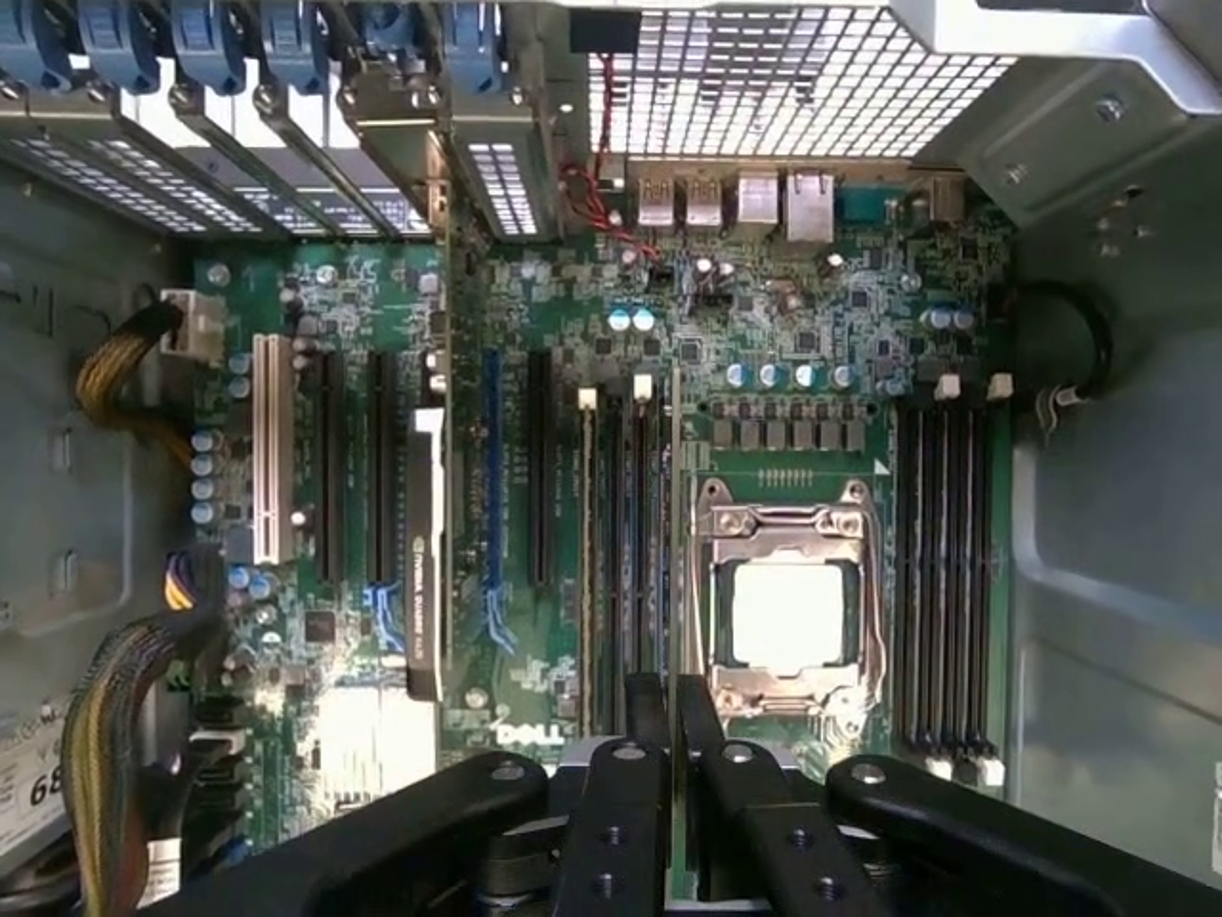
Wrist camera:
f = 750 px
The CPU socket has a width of 7.2cm.
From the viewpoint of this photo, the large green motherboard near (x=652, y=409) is 29.0cm away.
